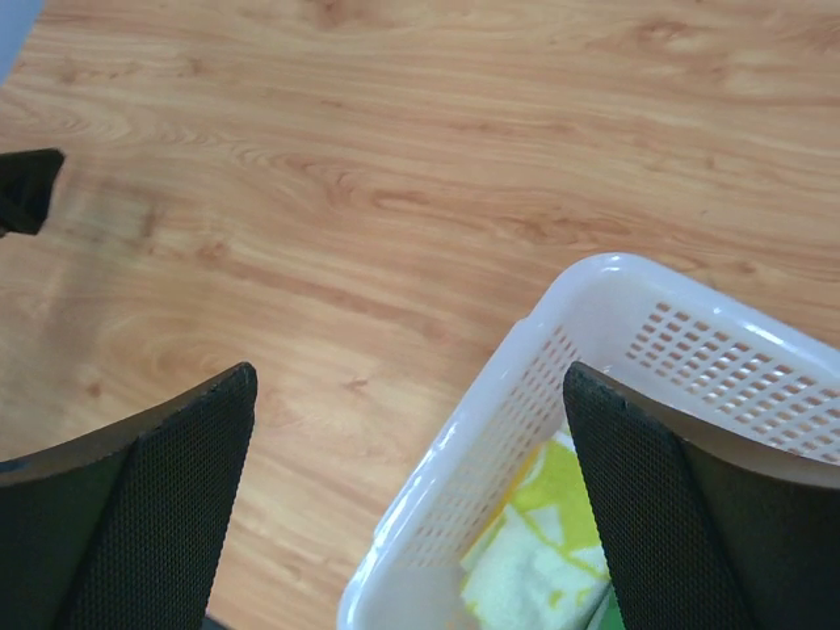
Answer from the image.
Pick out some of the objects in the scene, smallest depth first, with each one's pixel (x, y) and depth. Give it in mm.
- yellow and white cloth: [540, 563], 277 mm
- white plastic basket: [668, 336], 288 mm

